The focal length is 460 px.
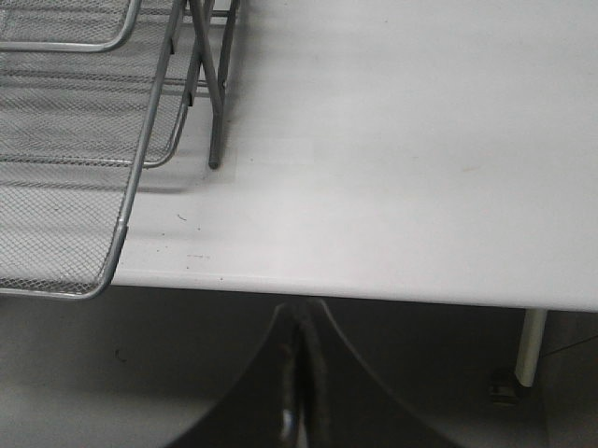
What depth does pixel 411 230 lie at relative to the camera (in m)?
0.411

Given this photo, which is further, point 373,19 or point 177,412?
point 177,412

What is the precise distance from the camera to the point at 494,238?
1.327 ft

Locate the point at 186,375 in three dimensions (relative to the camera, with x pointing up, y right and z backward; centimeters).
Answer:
(-36.6, -24.7, -104.2)

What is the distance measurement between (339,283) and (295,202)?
87 mm

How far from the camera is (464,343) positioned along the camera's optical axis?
1.035 meters

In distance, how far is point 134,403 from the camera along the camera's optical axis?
40.24 inches

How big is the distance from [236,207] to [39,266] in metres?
0.180

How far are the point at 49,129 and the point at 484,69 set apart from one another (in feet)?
1.473

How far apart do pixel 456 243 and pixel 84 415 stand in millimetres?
955

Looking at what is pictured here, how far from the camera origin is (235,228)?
0.418 m

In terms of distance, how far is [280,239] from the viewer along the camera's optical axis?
1.351ft

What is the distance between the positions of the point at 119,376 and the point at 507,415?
0.847m

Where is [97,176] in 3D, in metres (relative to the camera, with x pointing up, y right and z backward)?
(0.035, -0.191, -0.445)

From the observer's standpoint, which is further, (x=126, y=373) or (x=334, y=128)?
(x=126, y=373)

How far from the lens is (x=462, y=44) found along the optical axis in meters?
0.502

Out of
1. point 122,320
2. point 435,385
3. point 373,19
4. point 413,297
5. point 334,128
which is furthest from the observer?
point 122,320

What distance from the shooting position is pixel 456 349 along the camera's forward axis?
103.1 cm

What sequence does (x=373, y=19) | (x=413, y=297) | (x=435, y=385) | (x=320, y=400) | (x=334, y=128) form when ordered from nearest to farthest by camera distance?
(x=320, y=400) → (x=413, y=297) → (x=334, y=128) → (x=373, y=19) → (x=435, y=385)

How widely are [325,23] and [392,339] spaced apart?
0.750 metres

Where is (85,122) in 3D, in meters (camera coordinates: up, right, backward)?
(0.090, -0.210, -0.462)

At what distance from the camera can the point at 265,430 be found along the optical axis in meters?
0.063

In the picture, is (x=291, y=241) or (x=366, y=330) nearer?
(x=291, y=241)
